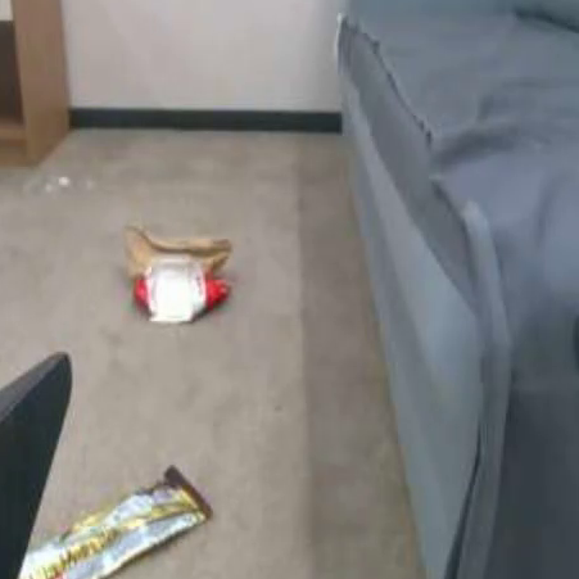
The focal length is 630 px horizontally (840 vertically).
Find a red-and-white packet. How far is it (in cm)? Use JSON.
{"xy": [177, 292], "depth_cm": 102.1}
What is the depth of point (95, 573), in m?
0.610
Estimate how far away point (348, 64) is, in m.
1.209
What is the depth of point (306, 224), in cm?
134.5
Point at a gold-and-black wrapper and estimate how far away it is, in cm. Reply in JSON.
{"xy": [104, 543], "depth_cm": 62.9}
